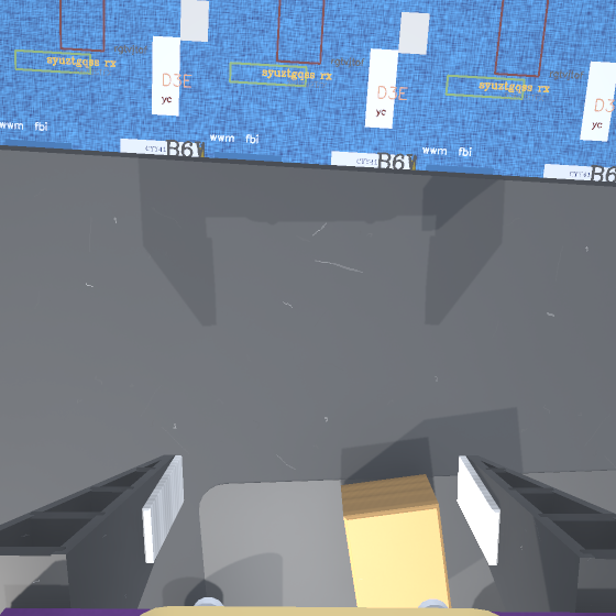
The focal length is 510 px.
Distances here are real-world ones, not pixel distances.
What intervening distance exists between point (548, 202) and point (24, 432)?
225mm

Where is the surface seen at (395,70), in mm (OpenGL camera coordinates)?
(151, 410, -877)

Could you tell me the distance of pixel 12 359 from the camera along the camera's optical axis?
0.666 ft

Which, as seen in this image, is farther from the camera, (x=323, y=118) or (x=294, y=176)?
(x=323, y=118)

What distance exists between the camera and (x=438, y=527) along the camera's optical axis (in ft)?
0.602

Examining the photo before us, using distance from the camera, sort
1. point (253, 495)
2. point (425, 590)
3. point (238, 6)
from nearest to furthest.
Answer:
1. point (425, 590)
2. point (253, 495)
3. point (238, 6)

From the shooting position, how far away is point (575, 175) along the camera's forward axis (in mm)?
898

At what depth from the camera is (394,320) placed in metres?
0.197

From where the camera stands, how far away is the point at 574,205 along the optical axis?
18.9 cm

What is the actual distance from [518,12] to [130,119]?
69.2 centimetres

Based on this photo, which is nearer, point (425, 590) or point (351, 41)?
point (425, 590)

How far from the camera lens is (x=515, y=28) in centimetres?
86.3

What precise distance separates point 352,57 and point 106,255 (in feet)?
2.656

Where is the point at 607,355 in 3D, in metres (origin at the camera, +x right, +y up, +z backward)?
(0.117, -0.019, -0.198)

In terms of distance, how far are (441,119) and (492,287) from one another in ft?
2.565

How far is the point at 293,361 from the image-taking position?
20.1 centimetres

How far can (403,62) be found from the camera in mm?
875

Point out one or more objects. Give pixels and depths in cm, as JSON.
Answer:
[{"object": "block", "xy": [395, 542], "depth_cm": 18.5}]
